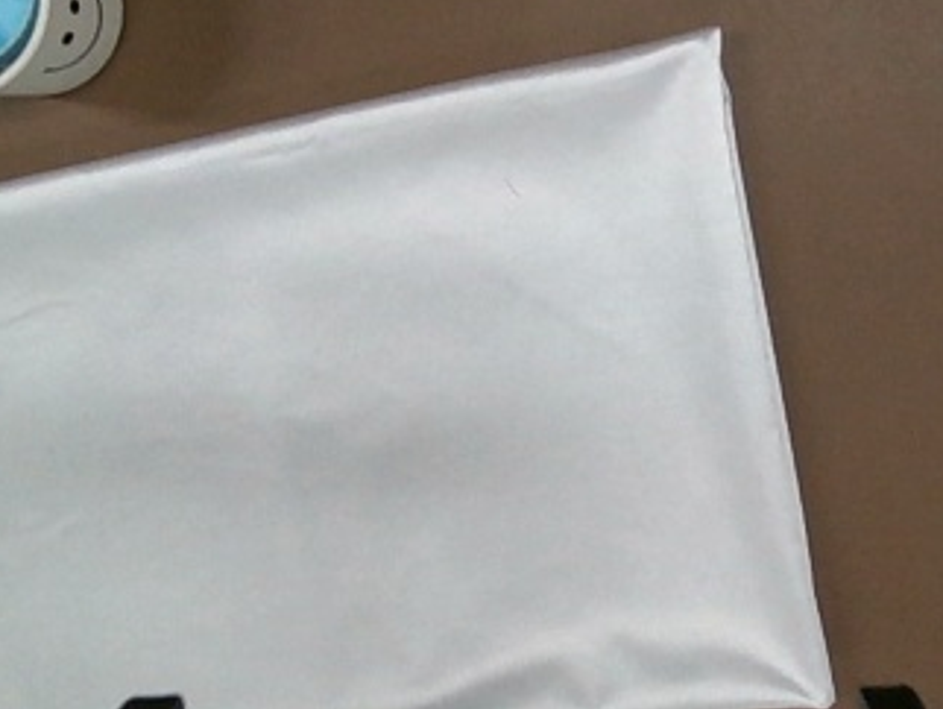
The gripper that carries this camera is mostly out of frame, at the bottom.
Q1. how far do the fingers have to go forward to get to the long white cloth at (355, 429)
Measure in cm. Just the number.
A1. 42

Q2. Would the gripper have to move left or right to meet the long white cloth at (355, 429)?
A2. left

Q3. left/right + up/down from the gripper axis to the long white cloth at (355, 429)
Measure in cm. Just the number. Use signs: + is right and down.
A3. -11, 6

